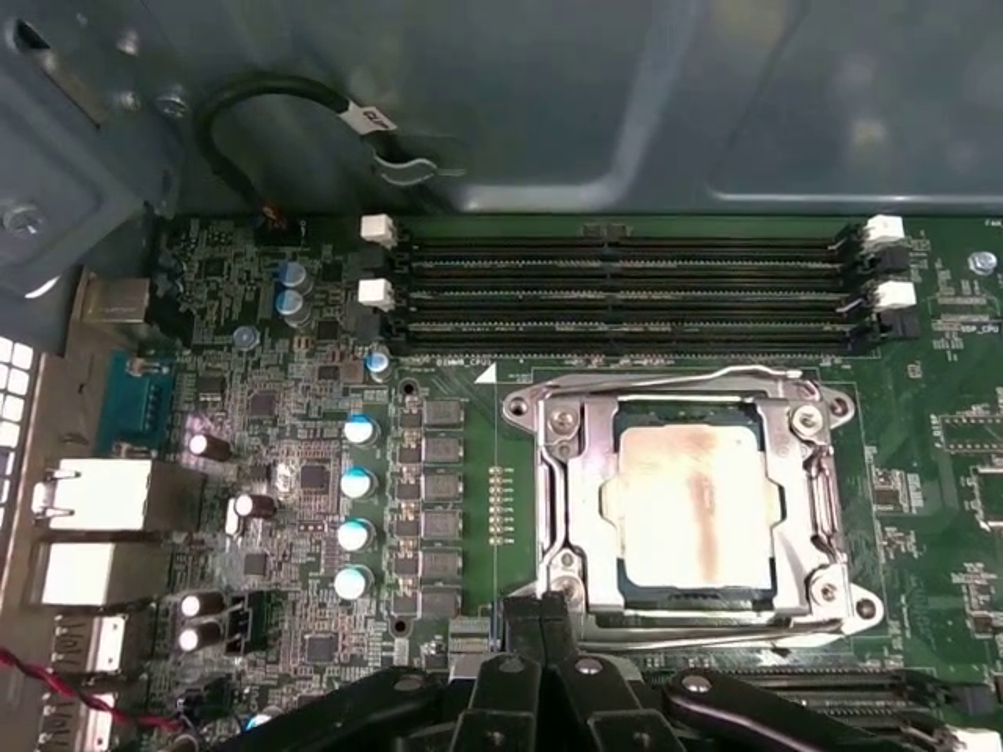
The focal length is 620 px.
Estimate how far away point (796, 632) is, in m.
0.164
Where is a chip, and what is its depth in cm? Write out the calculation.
Pixel: (444, 414)
Edge pixels: (423, 413), (463, 413)
Span in the image = 463 - 423 = 40 px
Actual span ~ 1.1 cm
Depth = focal length * actual span / span in the image = 620 * 1.1 / 40 = 17.1 cm
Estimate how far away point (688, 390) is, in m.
0.180
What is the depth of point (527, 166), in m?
0.182
